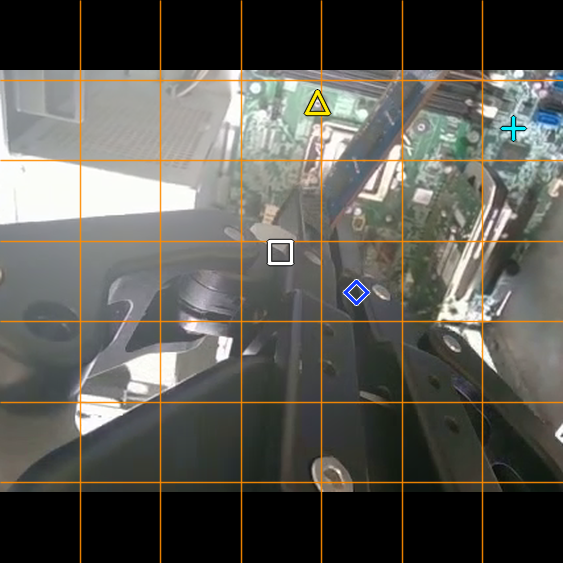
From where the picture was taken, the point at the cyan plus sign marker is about 357 mm away.
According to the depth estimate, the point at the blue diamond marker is 118 mm from the camera.
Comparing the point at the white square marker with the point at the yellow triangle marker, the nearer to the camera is the point at the white square marker.
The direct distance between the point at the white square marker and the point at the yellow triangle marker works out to 256 mm.
